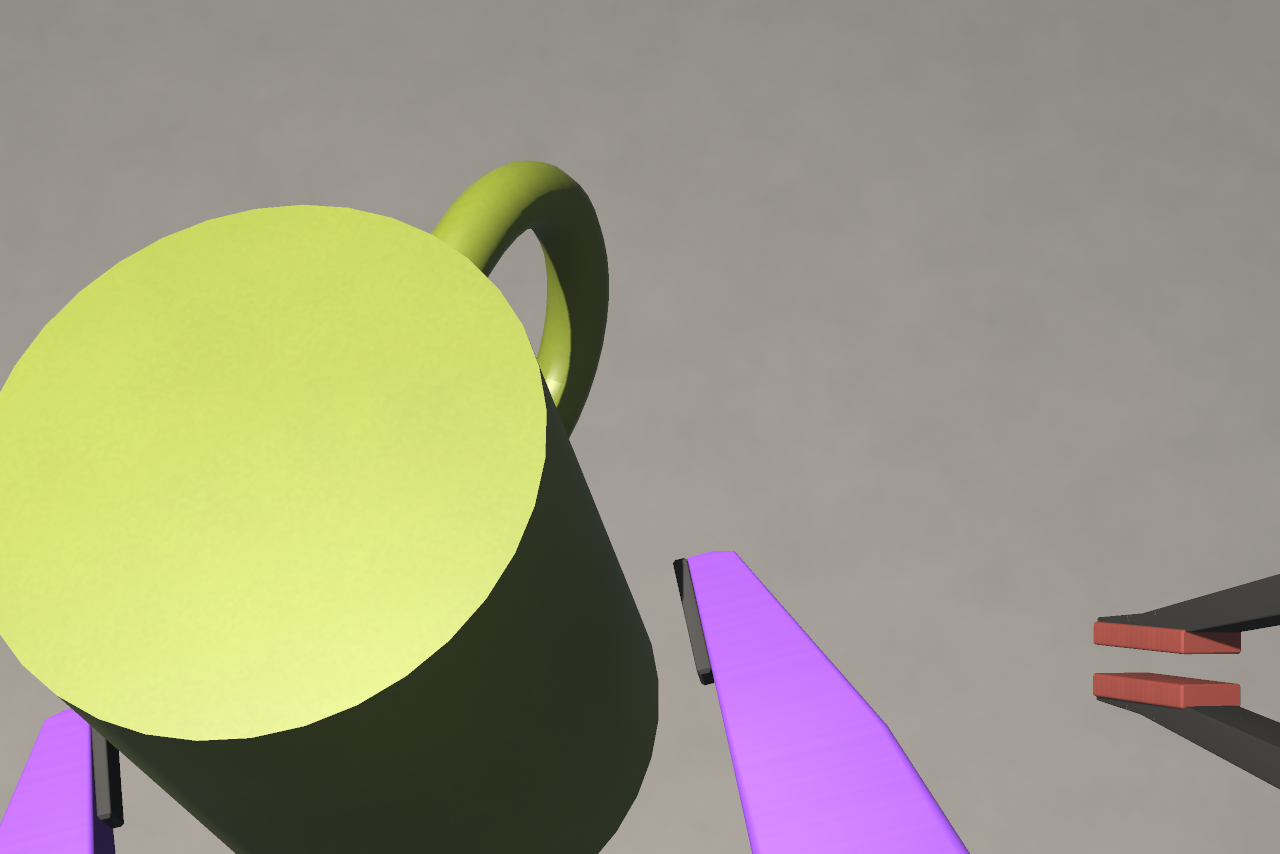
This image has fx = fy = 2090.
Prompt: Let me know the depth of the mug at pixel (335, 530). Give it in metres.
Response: 0.250 m

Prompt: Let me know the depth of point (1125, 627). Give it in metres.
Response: 0.544 m

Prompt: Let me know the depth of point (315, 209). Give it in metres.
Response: 0.273 m

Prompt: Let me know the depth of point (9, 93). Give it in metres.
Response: 1.684 m

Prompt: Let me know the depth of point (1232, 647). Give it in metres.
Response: 0.528 m

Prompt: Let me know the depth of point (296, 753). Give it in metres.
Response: 0.245 m

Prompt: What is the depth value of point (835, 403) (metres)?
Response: 1.550 m

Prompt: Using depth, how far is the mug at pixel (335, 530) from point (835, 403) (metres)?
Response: 1.313 m

